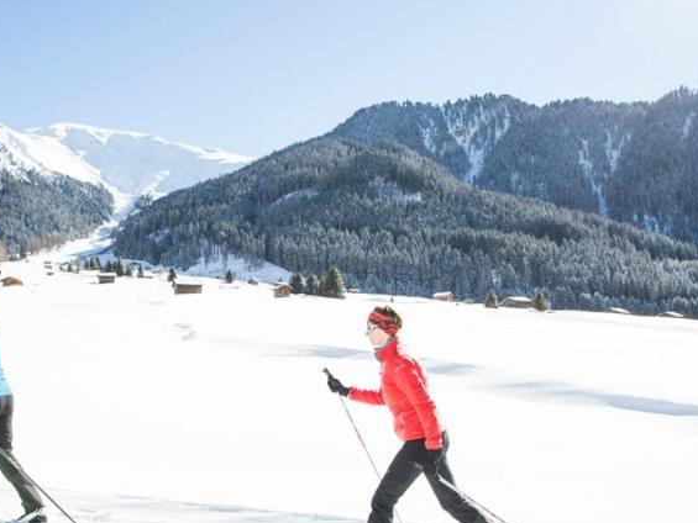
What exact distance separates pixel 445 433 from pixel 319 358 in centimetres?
1619

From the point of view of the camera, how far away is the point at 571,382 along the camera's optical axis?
17.2 meters

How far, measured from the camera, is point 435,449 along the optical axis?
5.28 meters

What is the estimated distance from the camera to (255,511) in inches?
281

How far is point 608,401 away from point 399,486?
38.5 ft

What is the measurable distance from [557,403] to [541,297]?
48.0m

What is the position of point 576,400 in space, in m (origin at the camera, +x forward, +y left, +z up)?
(15.99, -5.14, -3.37)

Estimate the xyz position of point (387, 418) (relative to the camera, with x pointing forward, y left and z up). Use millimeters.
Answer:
(13964, -738, -3485)

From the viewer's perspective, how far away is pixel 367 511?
7.48m

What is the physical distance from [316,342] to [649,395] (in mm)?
11295

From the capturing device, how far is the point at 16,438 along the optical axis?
1047 centimetres

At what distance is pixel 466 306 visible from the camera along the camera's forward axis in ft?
168

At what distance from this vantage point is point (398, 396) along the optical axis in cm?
533

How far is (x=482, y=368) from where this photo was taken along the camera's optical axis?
19.2m

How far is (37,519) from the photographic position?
235 inches

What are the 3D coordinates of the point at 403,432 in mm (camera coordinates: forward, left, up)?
(5311, -410, -1434)
